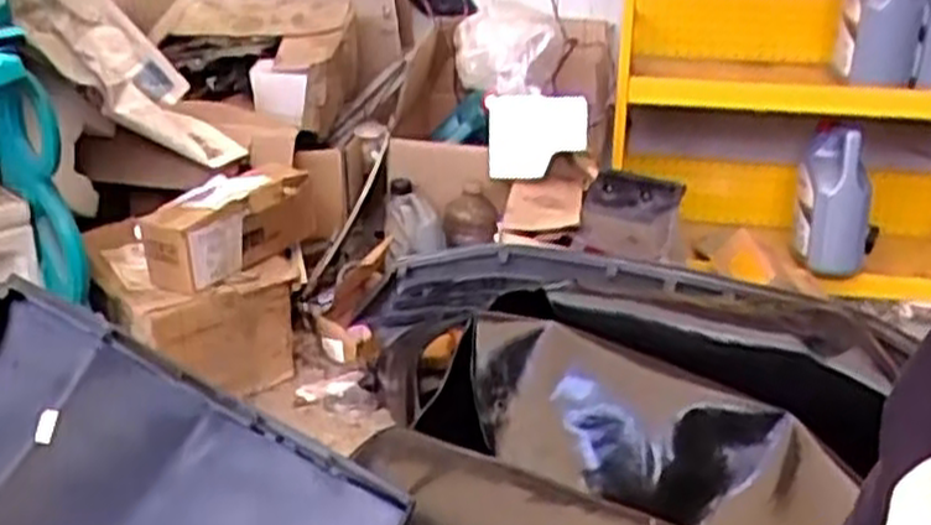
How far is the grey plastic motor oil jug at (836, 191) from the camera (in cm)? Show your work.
Edge pixels: (839, 124), (827, 277)
Real size ≈ 29.0 cm
Size in pixels = √((839 − 827)² + (277 − 124)²) = 153 px
Focal length ≈ 930 px
Depth = focal length × real size / size in pixels = 930 × 29.0 / 153 = 176.3 cm
